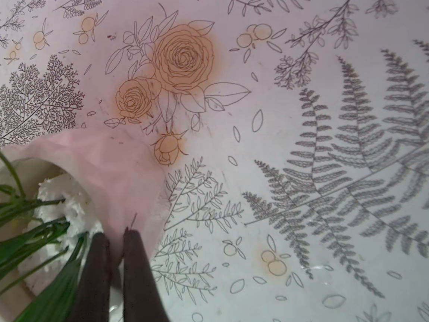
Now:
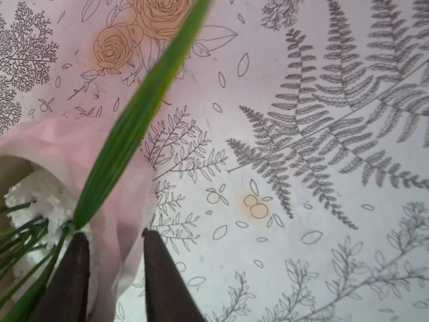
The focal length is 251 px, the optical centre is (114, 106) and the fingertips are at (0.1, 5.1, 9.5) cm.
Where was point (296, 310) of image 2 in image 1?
out of view
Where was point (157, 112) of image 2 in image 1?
[175, 161]
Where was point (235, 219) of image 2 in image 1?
[252, 274]
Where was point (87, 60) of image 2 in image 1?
[110, 109]
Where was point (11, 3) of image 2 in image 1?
[45, 55]
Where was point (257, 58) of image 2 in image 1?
[271, 115]
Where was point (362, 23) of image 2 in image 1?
[377, 85]
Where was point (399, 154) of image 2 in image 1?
[425, 221]
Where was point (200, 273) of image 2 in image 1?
out of view
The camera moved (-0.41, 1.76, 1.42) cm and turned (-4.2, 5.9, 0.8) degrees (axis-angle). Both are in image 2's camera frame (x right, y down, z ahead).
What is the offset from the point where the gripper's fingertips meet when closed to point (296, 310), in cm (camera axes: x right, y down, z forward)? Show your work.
In image 1: out of view, so can't triangulate
Depth ≈ 13.6 cm
Right of the camera ≈ 9.9 cm
Down from the camera ≈ 10.3 cm
From the fingertips = (right, down, depth) − fingertips = (9.9, 10.3, 13.6) − (0.1, 5.1, 9.5) = (9.8, 5.2, 4.1) cm
If I closed now, would that point be between the fingertips? no
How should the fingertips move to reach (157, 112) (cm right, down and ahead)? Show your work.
In image 1: (175, 161)
Lens distortion: small, but non-square pixels can throw off triangulation
Depth ≈ 15.5 cm
Right of the camera = (x − centre x) × depth / focal length = (157 − 114) × 15.5 / 251 = 2.7 cm
Down from the camera = (y − centre y) × depth / focal length = (112 − 106) × 15.5 / 251 = 0.4 cm
From the fingertips = (right, down, depth) − fingertips = (2.7, 0.4, 15.5) − (0.1, 5.1, 9.5) = (2.6, -4.7, 6.0) cm
If I closed now, would that point be between the fingertips? no
